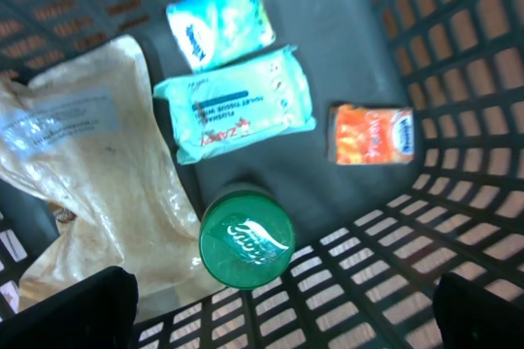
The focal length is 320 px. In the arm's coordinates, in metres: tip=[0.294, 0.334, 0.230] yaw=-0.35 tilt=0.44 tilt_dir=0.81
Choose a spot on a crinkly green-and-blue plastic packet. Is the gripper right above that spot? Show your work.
Crinkly green-and-blue plastic packet: at (241, 105)
Spot straight below the gripper: (247, 216)
Offset right in the picture ≈ -0.002 m
Offset up in the picture ≈ 0.083 m
Picture right, in the arm's axes = (cos(yaw), sin(yaw)) = (cos(-0.35), sin(-0.35)) = (0.939, -0.343)
Picture up, in the arm's axes = (-sin(yaw), cos(yaw)) = (0.343, 0.939)
Move = offset right × picture right + offset up × picture up = -0.002 × (0.939, -0.343) + 0.083 × (0.343, 0.939) = (0.027, 0.079) m
Target = tip + move = (0.294, 0.334) + (0.027, 0.079) = (0.321, 0.413) m
Distance to move = √(0.027² + 0.079²) = 0.083 m
Lined up (within 0.02 m)? 0.083 ≥ 0.02, so no
